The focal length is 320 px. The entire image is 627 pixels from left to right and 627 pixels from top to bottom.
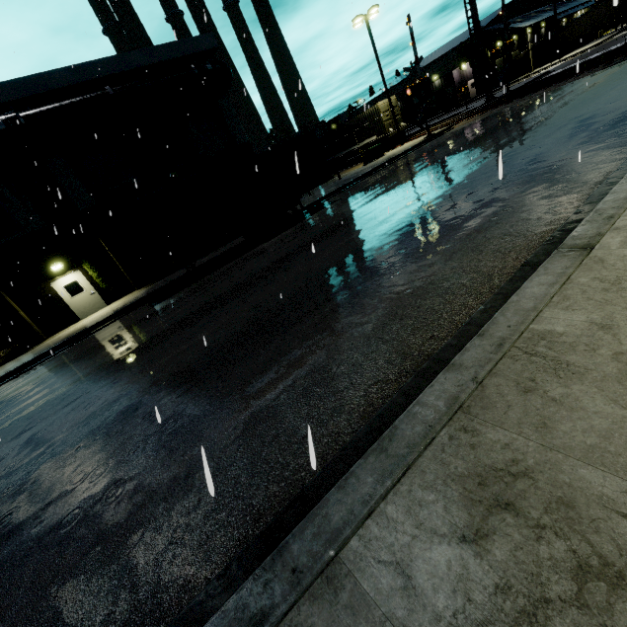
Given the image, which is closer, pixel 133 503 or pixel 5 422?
pixel 133 503

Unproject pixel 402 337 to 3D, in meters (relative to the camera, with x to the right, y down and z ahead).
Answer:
(1.09, 0.29, 3.86)

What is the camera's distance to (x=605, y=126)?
7.79 meters

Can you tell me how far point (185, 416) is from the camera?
4.45 meters

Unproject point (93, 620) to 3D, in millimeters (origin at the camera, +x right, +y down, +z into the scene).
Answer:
(-1682, 2345, 2414)

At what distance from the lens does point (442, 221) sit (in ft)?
22.6

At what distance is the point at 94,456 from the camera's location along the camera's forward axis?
456cm

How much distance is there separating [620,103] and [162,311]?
15828 mm

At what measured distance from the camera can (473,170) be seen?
386 inches

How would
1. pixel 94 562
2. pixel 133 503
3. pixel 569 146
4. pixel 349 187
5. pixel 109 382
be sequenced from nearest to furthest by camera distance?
pixel 94 562 → pixel 133 503 → pixel 109 382 → pixel 569 146 → pixel 349 187

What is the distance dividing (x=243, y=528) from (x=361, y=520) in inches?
45.6

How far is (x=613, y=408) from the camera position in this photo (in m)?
1.87

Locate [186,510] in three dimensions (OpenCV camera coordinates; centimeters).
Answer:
(-119, 185, 296)

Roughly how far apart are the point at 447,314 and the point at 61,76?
21.1 m

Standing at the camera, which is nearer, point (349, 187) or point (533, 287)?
point (533, 287)

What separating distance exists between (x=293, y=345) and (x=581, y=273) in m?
3.54

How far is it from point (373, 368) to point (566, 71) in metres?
30.7

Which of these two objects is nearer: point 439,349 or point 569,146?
point 439,349

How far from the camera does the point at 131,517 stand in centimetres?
318

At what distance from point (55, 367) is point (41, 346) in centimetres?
620

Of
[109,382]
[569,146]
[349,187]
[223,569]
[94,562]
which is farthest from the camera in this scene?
[349,187]

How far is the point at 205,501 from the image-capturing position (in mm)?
2957

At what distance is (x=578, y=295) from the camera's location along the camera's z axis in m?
2.80
